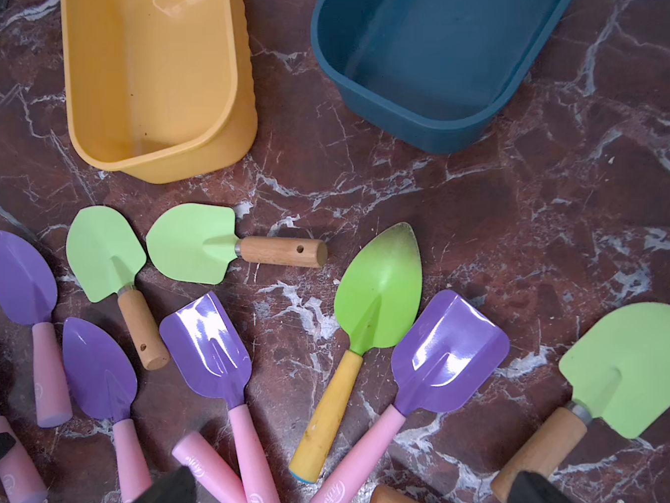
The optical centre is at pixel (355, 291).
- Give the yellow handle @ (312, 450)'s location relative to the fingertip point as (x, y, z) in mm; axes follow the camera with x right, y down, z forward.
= (-30, 64, 170)
